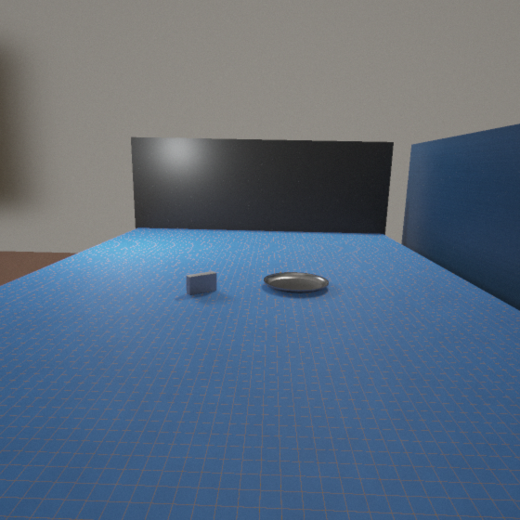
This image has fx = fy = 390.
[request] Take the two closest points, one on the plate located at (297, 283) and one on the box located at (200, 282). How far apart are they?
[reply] 10.5 cm
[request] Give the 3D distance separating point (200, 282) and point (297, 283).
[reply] 22.3 cm
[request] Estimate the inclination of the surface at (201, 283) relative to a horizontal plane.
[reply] 90 deg
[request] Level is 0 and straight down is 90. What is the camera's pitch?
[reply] 13 deg
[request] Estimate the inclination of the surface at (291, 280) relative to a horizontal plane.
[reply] 2 deg
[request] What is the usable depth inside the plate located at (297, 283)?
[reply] 1.0 cm
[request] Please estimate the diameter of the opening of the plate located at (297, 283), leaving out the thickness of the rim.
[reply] 13.8 cm
